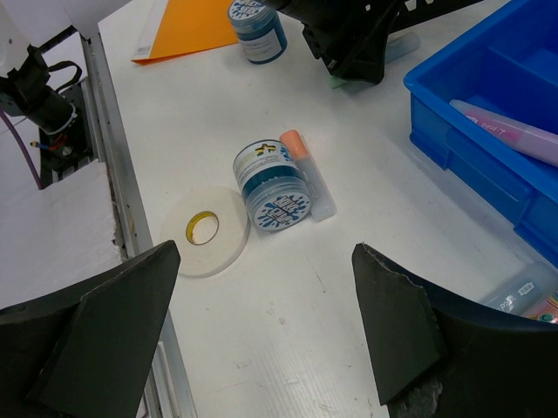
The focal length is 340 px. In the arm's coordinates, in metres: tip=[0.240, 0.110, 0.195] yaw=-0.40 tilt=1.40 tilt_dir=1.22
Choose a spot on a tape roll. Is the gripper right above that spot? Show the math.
Tape roll: pixel (229, 248)
Going straight down, the gripper lands at: (331, 329)
Error right in the picture ≈ -0.101 m
Error up in the picture ≈ 0.085 m
Picture right, in the arm's axes = (cos(yaw), sin(yaw)) = (cos(-0.40), sin(-0.40)) = (0.921, -0.389)
Picture up, in the arm's axes = (-sin(yaw), cos(yaw)) = (0.389, 0.921)
Move = error right · picture right + error up · picture up = -0.101 · (0.921, -0.389) + 0.085 · (0.389, 0.921) = (-0.060, 0.118) m
New position = tip + move = (0.240, 0.110) + (-0.060, 0.118) = (0.180, 0.228) m
Distance to move = √((-0.060)² + 0.118²) = 0.132 m
Lined up (within 0.02 m)? 0.132 ≥ 0.02, so no
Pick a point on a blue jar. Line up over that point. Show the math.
Blue jar: pixel (272, 187)
Going straight down, the gripper lands at: (331, 329)
Error right in the picture ≈ -0.037 m
Error up in the picture ≈ 0.115 m
Picture right, in the arm's axes = (cos(yaw), sin(yaw)) = (cos(-0.40), sin(-0.40)) = (0.921, -0.389)
Picture up, in the arm's axes = (-sin(yaw), cos(yaw)) = (0.389, 0.921)
Move = error right · picture right + error up · picture up = -0.037 · (0.921, -0.389) + 0.115 · (0.389, 0.921) = (0.011, 0.120) m
New position = tip + move = (0.240, 0.110) + (0.011, 0.120) = (0.251, 0.230) m
Distance to move = √(0.011² + 0.120²) = 0.121 m
Lined up before moving (within 0.02 m)? 0.121 ≥ 0.02, so no
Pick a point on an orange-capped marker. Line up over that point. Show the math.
Orange-capped marker: pixel (309, 178)
Going straight down, the gripper lands at: (331, 329)
Error right in the picture ≈ -0.011 m
Error up in the picture ≈ 0.149 m
Picture right, in the arm's axes = (cos(yaw), sin(yaw)) = (cos(-0.40), sin(-0.40)) = (0.921, -0.389)
Picture up, in the arm's axes = (-sin(yaw), cos(yaw)) = (0.389, 0.921)
Move = error right · picture right + error up · picture up = -0.011 · (0.921, -0.389) + 0.149 · (0.389, 0.921) = (0.048, 0.142) m
New position = tip + move = (0.240, 0.110) + (0.048, 0.142) = (0.288, 0.252) m
Distance to move = √(0.048² + 0.142²) = 0.150 m
Lined up before moving (within 0.02 m)? 0.150 ≥ 0.02, so no
